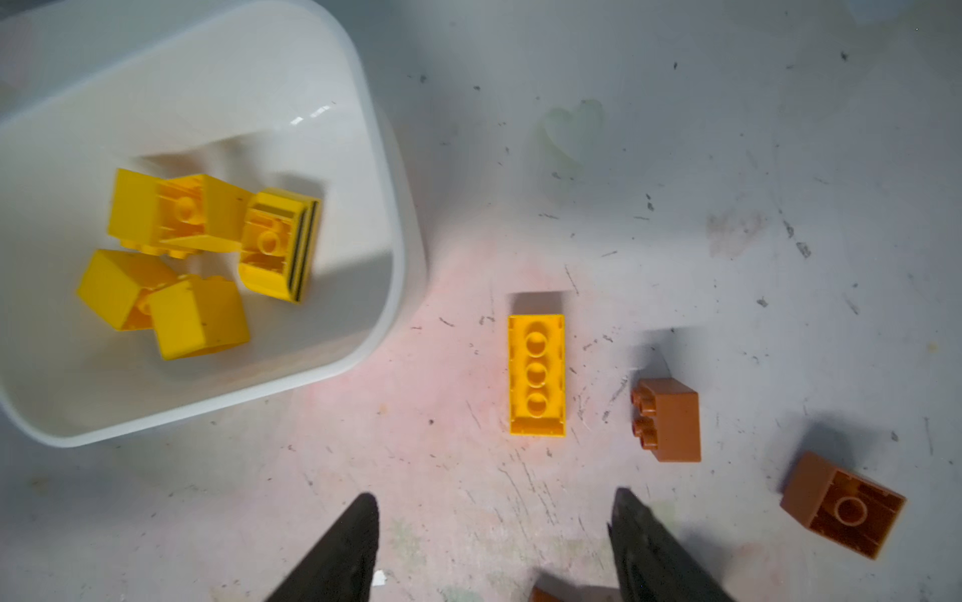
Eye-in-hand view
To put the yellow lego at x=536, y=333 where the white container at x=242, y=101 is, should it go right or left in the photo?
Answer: left
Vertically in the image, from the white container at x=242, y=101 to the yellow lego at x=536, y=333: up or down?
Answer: down
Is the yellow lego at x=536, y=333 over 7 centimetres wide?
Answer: no
